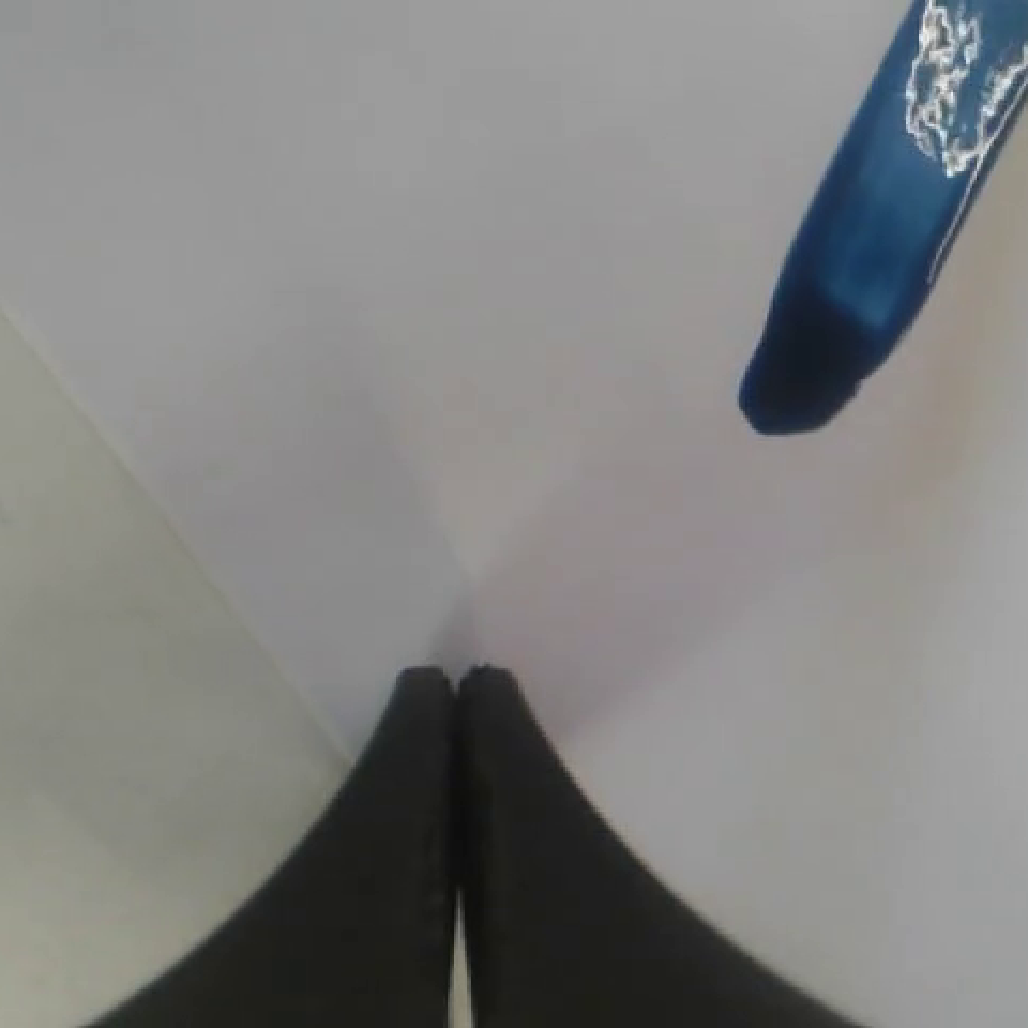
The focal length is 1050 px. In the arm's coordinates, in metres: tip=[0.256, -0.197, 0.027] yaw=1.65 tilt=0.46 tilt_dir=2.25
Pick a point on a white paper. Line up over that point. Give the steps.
White paper: at (397, 279)
Where the gripper would land: (422, 718)
Gap right in the image ≈ -0.004 m
Gap up in the image ≈ 0.053 m
Image right, in the arm's axes = (cos(yaw), sin(yaw)) = (cos(1.65), sin(1.65)) = (-0.079, 0.997)
Image up, in the arm's axes = (-sin(yaw), cos(yaw)) = (-0.997, -0.079)
Move = gap right × image right + gap up × image up = -0.004 × (-0.079, 0.997) + 0.053 × (-0.997, -0.079) = (-0.053, -0.008) m
New position = tip + move = (0.256, -0.197) + (-0.053, -0.008) = (0.203, -0.205) m
Distance to move = √((-0.053)² + (-0.008)²) = 0.054 m
Lined up to begin with (within 0.02 m)? 0.054 ≥ 0.02, so no
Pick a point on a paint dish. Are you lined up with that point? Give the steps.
Paint dish: at (960, 73)
Where the gripper would land: (422, 718)
Gap right in the image ≈ 0.080 m
Gap up in the image ≈ 0.084 m
Image right, in the arm's axes = (cos(yaw), sin(yaw)) = (cos(1.65), sin(1.65)) = (-0.079, 0.997)
Image up, in the arm's axes = (-sin(yaw), cos(yaw)) = (-0.997, -0.079)
Move = gap right × image right + gap up × image up = 0.080 × (-0.079, 0.997) + 0.084 × (-0.997, -0.079) = (-0.090, 0.073) m
New position = tip + move = (0.256, -0.197) + (-0.090, 0.073) = (0.166, -0.124) m
Distance to move = √((-0.090)² + 0.073²) = 0.116 m
Lined up (within 0.02 m)? 0.116 ≥ 0.02, so no
